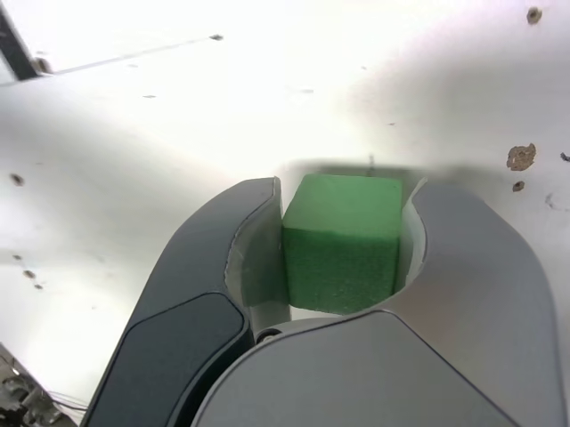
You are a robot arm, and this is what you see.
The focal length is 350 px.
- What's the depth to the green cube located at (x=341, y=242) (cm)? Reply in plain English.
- Maybe 11.9 cm.
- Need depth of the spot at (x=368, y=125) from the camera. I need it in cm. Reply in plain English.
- It's about 16.3 cm away.
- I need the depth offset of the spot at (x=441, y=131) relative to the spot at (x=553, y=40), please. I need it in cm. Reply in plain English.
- The spot at (x=441, y=131) is 2.8 cm farther back.
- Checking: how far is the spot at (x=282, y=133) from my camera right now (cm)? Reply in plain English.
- The depth is 17.8 cm.
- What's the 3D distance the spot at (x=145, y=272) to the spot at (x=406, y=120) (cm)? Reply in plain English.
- 22.1 cm
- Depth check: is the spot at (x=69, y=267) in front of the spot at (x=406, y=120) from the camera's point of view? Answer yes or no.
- no
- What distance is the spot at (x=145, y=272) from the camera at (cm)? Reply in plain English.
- Looks like 27.4 cm.
